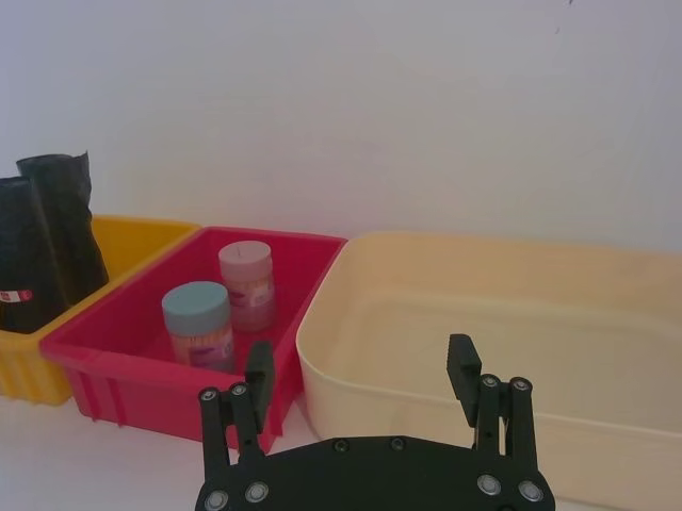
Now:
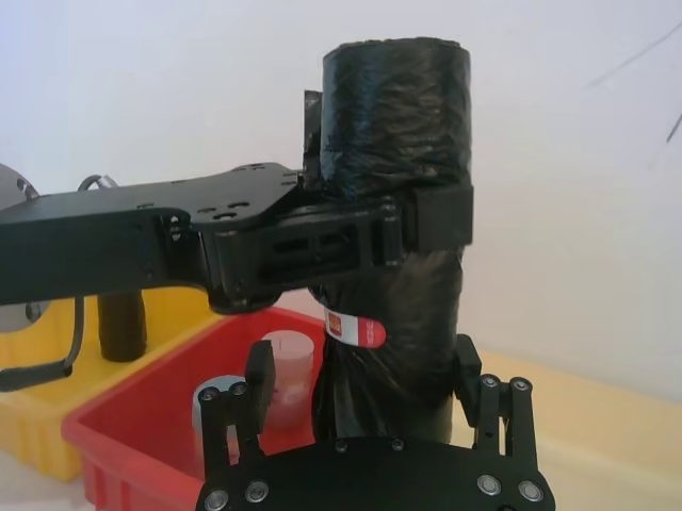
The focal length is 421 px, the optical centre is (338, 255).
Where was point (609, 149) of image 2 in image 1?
[520, 18]
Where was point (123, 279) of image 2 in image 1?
moved
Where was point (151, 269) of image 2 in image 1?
moved
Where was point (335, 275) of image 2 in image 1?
moved
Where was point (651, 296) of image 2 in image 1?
[571, 157]
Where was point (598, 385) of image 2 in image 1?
[533, 245]
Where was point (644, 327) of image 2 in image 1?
[567, 187]
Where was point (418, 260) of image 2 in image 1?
moved
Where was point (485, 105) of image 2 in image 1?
out of view
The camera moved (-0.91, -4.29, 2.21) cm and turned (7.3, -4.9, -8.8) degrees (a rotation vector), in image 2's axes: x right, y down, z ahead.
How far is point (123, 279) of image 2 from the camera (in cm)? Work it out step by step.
In image 1: it moved, so can't triangulate
Depth ≈ 13.3 cm
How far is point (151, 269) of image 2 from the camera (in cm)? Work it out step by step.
In image 1: it moved, so can't triangulate
Depth ≈ 13.3 cm
